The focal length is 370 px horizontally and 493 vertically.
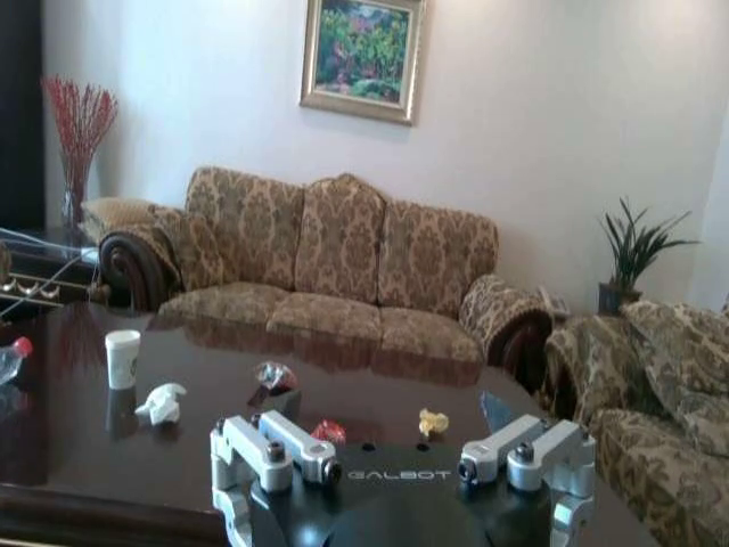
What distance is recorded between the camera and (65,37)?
2.532 m

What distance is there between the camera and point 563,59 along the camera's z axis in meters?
2.577

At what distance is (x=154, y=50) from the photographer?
2550 mm

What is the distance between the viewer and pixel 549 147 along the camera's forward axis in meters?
2.642

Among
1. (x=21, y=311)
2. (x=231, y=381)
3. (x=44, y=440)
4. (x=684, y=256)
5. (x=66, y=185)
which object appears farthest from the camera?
(x=684, y=256)

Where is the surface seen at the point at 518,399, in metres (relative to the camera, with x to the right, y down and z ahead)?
(0.490, 0.296, 1.201)

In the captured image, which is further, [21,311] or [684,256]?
[684,256]

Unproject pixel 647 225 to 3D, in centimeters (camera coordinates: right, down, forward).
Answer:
(205.4, -29.2, 270.3)

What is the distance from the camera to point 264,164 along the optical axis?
264.6 cm

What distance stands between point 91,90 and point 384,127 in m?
2.025

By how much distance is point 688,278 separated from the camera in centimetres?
275.4

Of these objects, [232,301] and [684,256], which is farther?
[684,256]

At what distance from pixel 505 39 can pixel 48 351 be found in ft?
9.118

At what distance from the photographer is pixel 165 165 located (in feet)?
8.629

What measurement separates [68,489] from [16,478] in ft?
0.298

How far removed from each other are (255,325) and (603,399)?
60.19 inches

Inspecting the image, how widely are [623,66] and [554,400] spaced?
196.9 cm

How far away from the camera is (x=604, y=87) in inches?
102.29

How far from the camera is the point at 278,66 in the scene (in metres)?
2.576

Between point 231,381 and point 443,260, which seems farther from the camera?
point 443,260

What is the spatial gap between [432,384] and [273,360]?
52.4 cm

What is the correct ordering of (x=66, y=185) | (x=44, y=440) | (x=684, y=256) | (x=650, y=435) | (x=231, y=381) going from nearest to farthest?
(x=44, y=440) < (x=231, y=381) < (x=650, y=435) < (x=66, y=185) < (x=684, y=256)

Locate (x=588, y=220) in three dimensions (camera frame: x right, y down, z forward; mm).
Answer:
(1611, -317, 2696)
